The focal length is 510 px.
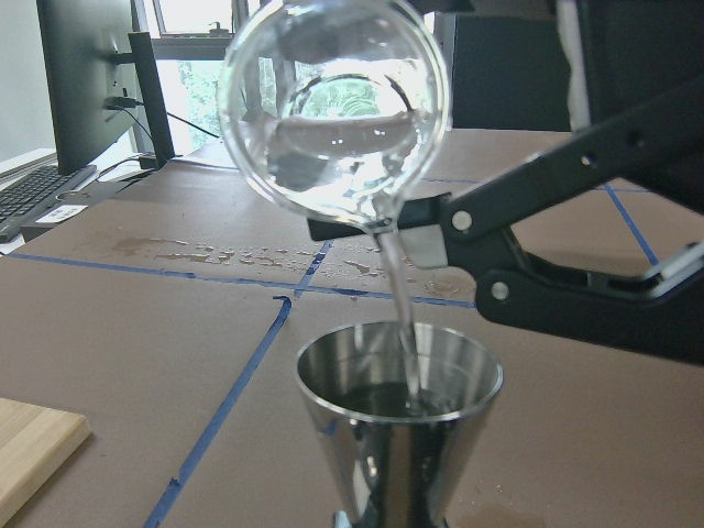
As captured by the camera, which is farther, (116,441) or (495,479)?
(116,441)

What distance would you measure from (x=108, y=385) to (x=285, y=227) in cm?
35.0

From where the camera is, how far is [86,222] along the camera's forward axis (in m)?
0.749

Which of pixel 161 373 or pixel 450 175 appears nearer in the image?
pixel 161 373

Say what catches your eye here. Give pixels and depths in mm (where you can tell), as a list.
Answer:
- jigger (402, 430)
- cup (337, 111): 122 mm
- thin clear stream (402, 320)

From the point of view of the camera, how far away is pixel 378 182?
12.4 cm

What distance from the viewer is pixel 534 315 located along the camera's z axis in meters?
0.125

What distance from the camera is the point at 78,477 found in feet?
1.143

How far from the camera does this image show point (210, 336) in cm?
49.3

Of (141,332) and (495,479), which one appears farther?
(141,332)

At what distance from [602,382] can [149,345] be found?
1.322 feet

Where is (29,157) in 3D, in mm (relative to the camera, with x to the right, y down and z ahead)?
(-888, -300, 1399)

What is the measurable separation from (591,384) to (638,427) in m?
0.050

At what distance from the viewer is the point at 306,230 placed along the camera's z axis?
0.714 metres

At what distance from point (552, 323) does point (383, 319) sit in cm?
39.2

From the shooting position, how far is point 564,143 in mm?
110

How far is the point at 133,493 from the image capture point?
337 millimetres

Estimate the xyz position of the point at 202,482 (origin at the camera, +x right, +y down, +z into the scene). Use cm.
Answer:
(-10.1, 14.5, 34.4)
